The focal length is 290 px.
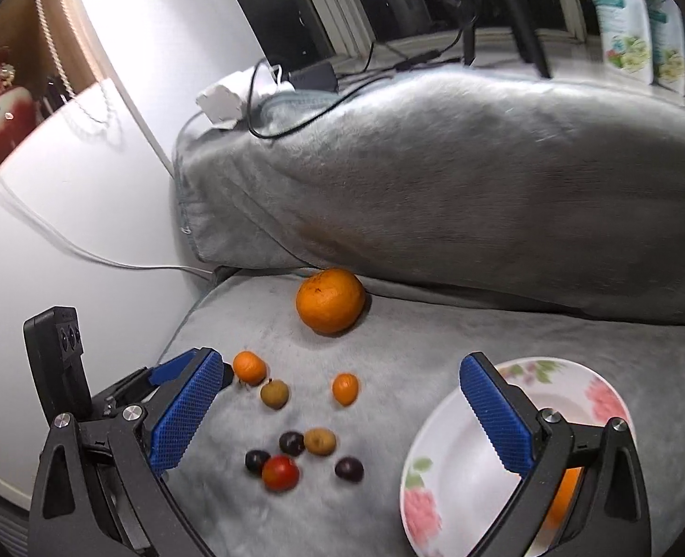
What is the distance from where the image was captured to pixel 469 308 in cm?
26.7

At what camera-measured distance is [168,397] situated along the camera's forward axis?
0.073m

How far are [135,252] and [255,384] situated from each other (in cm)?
26.2

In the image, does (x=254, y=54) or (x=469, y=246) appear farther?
(x=254, y=54)

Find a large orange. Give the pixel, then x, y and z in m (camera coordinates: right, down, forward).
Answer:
(331, 300), at (-0.011, 0.021, 0.276)

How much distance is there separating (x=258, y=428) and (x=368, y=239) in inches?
8.53

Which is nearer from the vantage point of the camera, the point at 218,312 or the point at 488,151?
the point at 488,151

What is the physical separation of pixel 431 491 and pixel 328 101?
1.038ft

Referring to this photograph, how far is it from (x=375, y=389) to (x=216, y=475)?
7.54 inches

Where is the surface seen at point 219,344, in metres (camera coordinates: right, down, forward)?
(-0.164, 0.089, 0.355)

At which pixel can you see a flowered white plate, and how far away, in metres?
[455,471], 0.164 metres

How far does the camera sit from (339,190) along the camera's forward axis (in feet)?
0.756

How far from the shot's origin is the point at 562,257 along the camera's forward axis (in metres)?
0.171

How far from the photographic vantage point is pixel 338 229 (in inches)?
10.49

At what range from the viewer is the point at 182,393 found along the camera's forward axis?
7.7cm

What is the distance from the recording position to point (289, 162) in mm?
230

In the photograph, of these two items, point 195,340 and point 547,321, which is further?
point 195,340

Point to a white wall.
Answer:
[58, 209]

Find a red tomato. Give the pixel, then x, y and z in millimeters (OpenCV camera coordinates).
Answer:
[280,473], at (-50, 163, 196)

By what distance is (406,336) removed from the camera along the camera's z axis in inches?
10.67

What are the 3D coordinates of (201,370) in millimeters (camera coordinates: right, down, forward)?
(-51, 34, 92)
